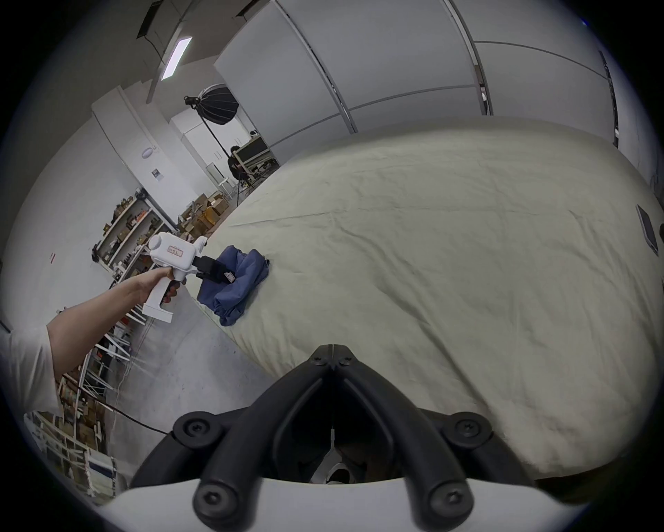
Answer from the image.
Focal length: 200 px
> Depth estimate for the point at 336,317, please. [m] Reply in plain English.
The point at 336,317 appears at a camera distance of 0.287 m.
> How far apart are the point at 336,317 and the point at 483,248 in real space, point to point, in m? Reply in plain English.
From the point at 336,317 to the point at 483,248 it is 0.246 m.
> What's the as-the-crow-flies distance from the point at 223,285 to the point at 481,157, in m? Reply in plain English.
The real-world distance between the point at 223,285 and the point at 481,157 is approximately 0.742 m.
> How far would I have to move to get from the point at 396,283 to the point at 228,273 in a straight line, in m? Reply in plain English.
The estimated distance from the point at 228,273 to the point at 396,283 is 0.391 m.
> I want to know how far the point at 223,285 is from the camera. [m] Reply in plain English.
From the viewpoint of this photo, the point at 223,285 is 0.450 m away.
